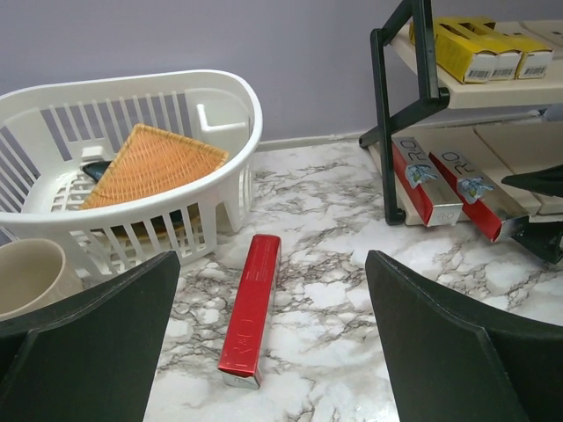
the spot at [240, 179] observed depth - 19.0 in
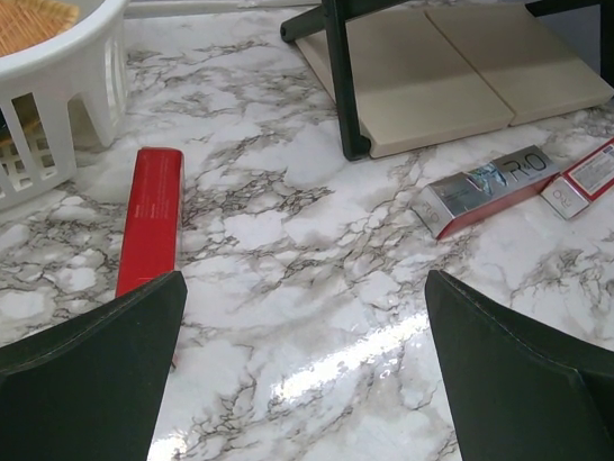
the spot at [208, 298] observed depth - 15.2 in
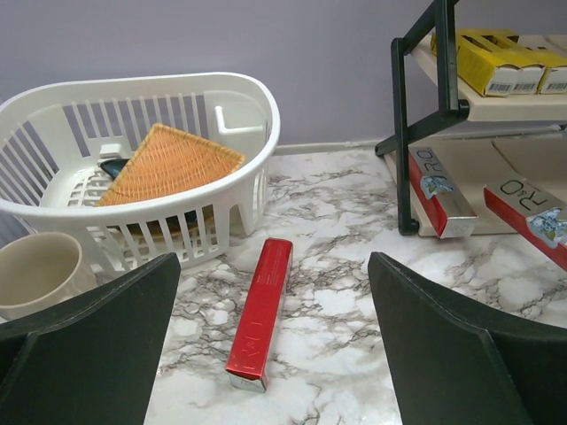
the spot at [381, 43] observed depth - 24.6 in
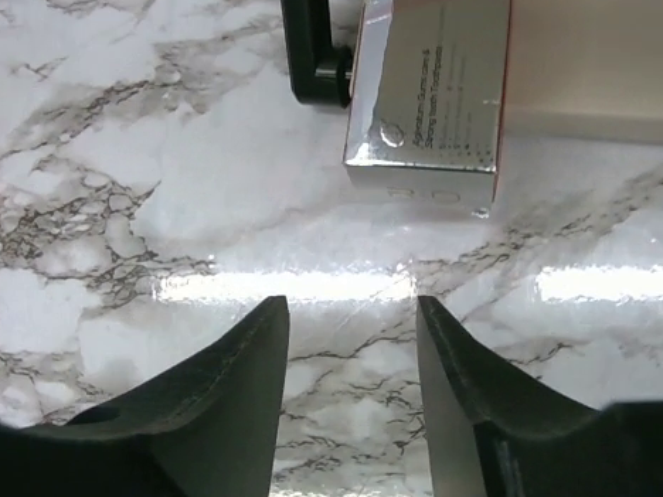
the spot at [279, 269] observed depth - 9.8 in
